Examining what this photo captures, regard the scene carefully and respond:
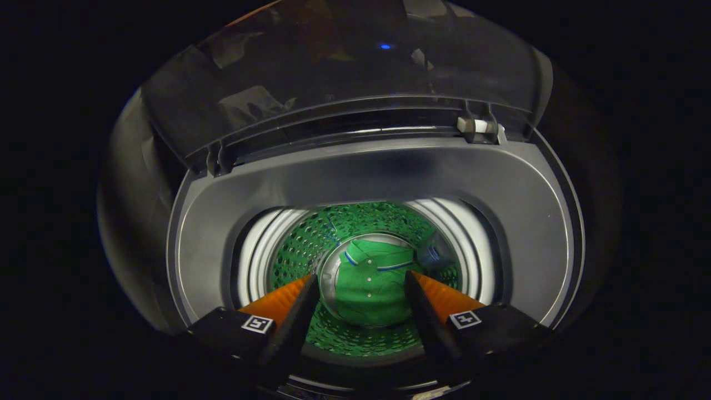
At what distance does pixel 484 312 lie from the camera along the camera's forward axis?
0.061 m

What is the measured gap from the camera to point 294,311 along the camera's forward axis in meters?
0.089

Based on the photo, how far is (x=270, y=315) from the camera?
7.8 centimetres

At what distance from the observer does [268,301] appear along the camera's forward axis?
0.314ft
